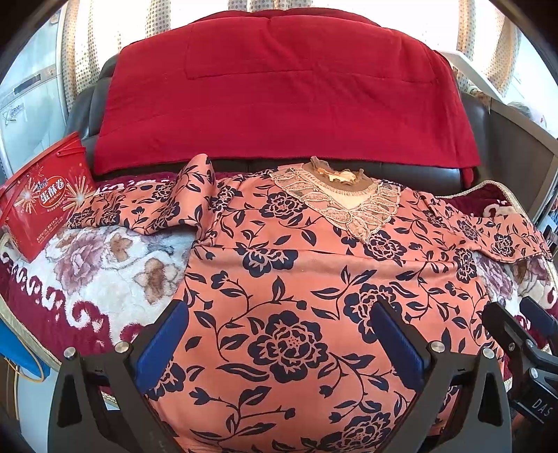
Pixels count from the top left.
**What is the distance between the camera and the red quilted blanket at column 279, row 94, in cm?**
~41.4 cm.

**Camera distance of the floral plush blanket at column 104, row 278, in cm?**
~22.7 cm.

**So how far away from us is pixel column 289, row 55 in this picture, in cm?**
~38.3 cm.

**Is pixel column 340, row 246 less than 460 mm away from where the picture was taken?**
Yes.

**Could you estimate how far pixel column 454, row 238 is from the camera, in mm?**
~276 mm.

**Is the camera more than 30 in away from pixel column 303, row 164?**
No.

